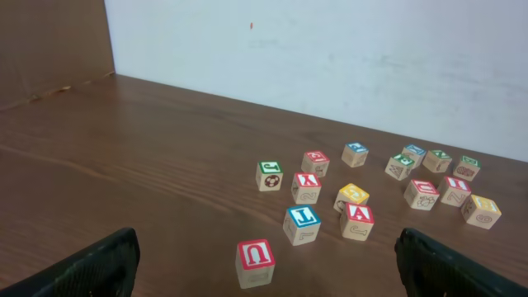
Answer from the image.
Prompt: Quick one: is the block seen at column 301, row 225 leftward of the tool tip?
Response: No.

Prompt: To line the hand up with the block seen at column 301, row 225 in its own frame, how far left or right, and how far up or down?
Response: Right by 3.9 cm / down by 12.9 cm.

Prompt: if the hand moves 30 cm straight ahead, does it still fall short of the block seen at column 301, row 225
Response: No.

